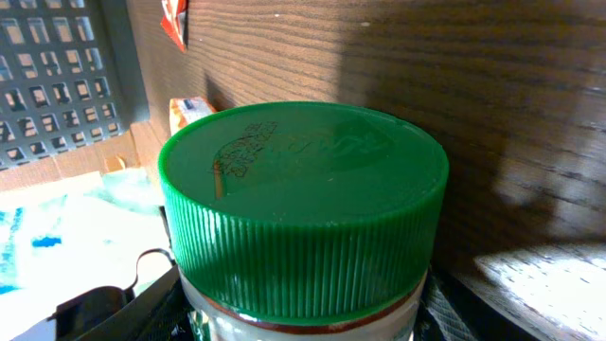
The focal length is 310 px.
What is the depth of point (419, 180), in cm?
6.6
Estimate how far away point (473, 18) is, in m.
0.066
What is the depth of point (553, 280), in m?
0.068
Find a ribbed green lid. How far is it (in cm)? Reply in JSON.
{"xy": [304, 183], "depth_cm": 6.6}
